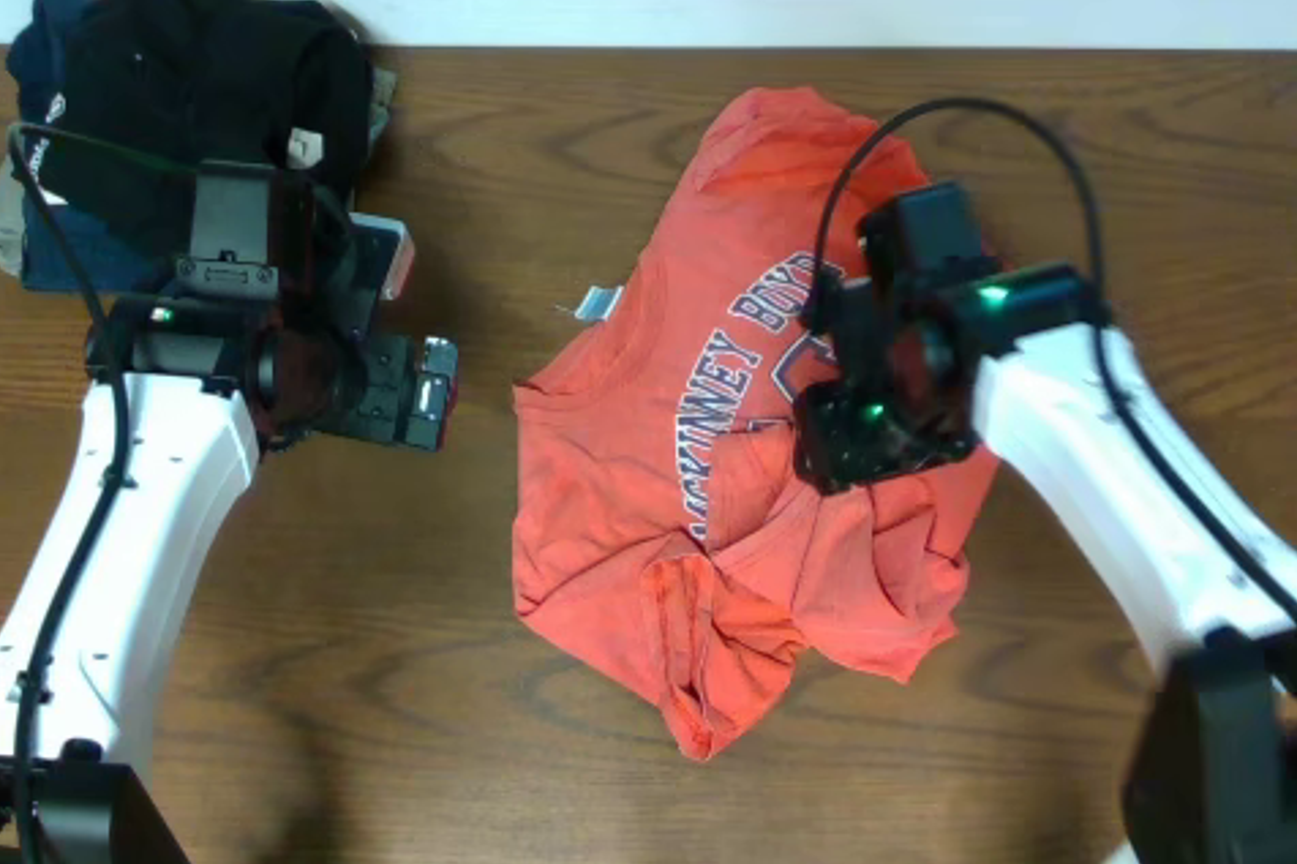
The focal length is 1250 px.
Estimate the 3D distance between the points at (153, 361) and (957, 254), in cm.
40.5
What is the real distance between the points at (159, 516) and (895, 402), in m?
0.410
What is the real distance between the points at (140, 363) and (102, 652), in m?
0.144
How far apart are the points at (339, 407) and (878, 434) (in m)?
0.314
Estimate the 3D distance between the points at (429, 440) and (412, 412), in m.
0.019
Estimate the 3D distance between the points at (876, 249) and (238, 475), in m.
0.367
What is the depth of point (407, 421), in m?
0.735
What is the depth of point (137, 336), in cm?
54.4
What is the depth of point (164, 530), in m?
0.485
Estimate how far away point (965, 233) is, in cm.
65.7
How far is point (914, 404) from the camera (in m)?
0.689
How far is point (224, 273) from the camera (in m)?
0.602
